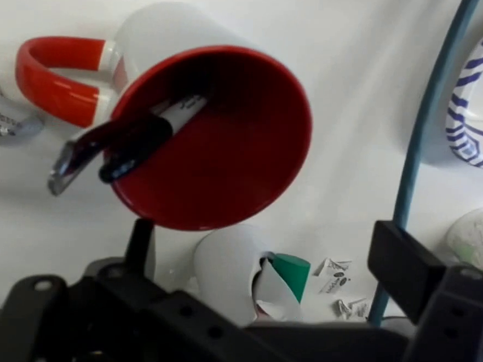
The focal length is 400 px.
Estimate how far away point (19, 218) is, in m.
0.304
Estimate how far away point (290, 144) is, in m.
0.183
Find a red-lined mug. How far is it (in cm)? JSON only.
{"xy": [223, 168], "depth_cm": 21.2}
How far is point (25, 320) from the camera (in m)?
0.094
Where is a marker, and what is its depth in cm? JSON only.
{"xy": [159, 126], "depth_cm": 17.8}
